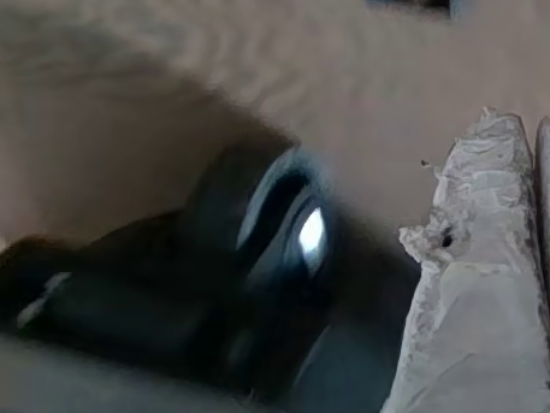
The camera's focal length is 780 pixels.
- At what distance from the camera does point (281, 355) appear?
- It's about 19.6 inches away.
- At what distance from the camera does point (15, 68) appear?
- It's about 30.2 inches away.
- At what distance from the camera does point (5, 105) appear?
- It's about 31.9 inches away.
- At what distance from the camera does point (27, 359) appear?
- It's about 21.4 inches away.
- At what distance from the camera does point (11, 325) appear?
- It's about 21.7 inches away.
